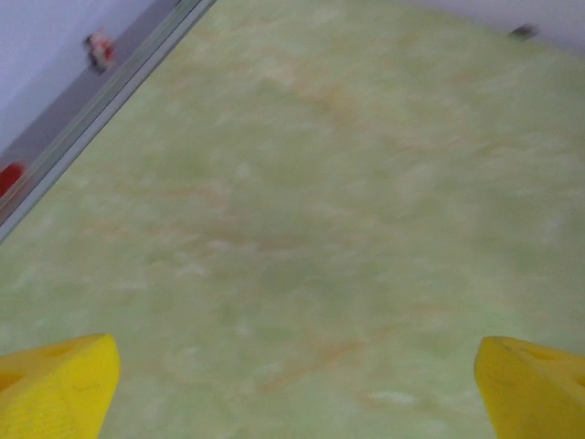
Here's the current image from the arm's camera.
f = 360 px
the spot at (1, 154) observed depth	0.31m
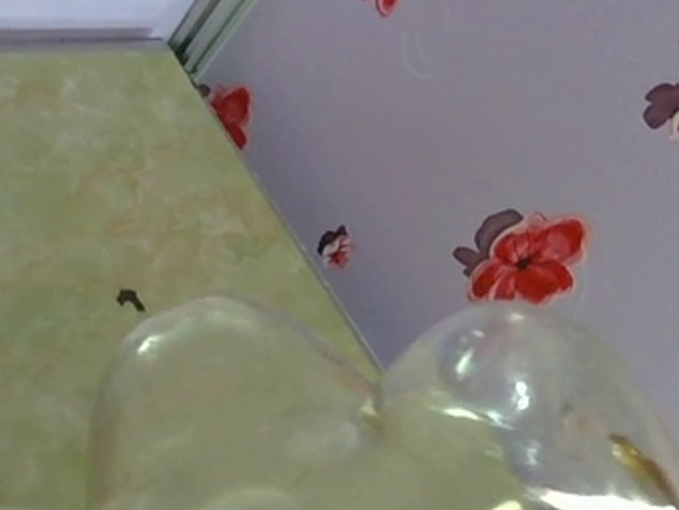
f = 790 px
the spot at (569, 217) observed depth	0.63m
